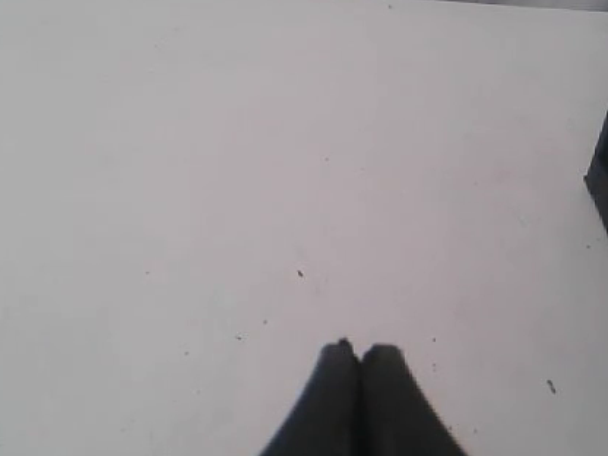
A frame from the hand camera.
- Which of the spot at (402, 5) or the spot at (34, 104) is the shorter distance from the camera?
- The spot at (34, 104) is nearer the lens.
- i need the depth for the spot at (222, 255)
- About 16.4 inches.
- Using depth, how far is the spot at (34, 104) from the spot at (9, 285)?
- Straight line: 8.2 inches.
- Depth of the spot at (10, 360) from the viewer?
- The spot at (10, 360) sits about 13.7 inches away.
